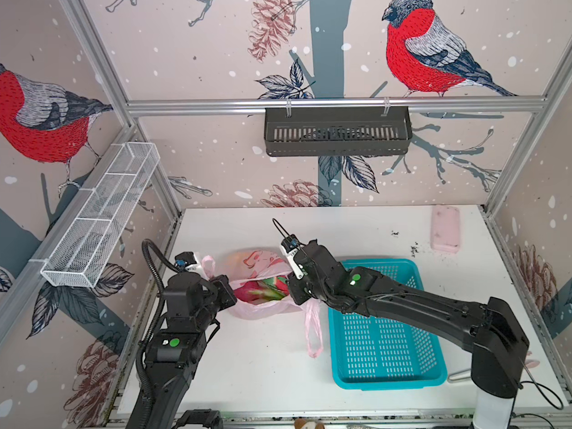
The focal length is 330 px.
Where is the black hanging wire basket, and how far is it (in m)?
(288, 133), 0.973 m
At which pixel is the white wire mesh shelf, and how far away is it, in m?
(78, 260), 0.711 m
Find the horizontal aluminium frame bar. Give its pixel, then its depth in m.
(132, 106), 0.957 m
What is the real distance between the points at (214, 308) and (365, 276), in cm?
31.1
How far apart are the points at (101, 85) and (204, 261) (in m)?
0.609
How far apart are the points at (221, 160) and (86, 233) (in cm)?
49.9
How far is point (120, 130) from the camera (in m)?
0.969
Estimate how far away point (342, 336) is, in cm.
91.6
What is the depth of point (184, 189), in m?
1.234
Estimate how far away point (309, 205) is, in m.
1.296
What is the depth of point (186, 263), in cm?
67.8
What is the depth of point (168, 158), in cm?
110.8
